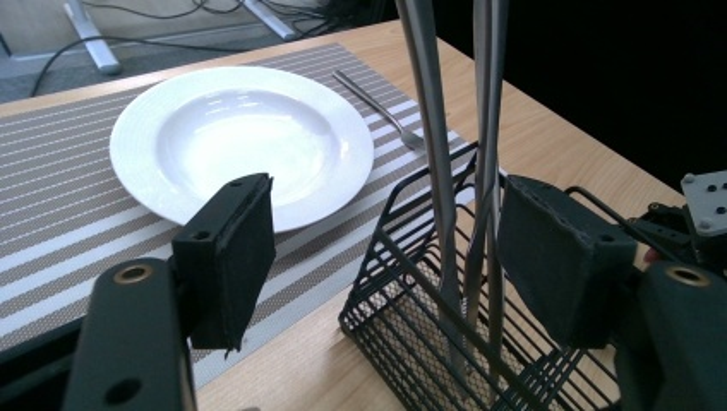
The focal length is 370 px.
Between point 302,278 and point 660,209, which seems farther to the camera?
point 660,209

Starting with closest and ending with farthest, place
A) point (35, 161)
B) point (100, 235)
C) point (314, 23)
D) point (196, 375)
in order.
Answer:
point (196, 375) < point (100, 235) < point (35, 161) < point (314, 23)

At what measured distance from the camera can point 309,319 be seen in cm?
25.7

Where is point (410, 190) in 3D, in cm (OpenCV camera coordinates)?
(4.7, -1.3, 35.7)

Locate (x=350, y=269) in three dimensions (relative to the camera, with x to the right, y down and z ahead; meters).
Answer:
(-0.009, 0.050, 0.288)

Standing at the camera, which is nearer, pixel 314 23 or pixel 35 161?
pixel 35 161

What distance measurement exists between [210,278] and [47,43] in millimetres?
1864

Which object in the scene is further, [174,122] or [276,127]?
[276,127]

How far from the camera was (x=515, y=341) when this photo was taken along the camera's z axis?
11.06 inches

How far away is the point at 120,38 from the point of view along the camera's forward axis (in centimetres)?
149.6

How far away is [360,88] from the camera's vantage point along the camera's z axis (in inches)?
18.04

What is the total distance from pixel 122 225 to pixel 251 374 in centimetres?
15.0

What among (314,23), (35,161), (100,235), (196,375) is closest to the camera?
(196,375)

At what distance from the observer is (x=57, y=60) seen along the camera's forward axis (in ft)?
4.415

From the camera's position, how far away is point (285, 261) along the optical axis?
0.282 meters

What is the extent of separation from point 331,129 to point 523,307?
230mm

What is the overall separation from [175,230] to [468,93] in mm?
400

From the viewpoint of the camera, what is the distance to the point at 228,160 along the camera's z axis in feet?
1.078

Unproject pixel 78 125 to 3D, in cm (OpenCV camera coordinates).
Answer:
(-25.5, -7.1, 33.1)

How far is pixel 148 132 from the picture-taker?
301 millimetres

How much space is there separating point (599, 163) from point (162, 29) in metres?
1.798

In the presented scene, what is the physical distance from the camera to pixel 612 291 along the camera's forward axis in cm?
7.3

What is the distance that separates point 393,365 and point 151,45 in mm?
1741
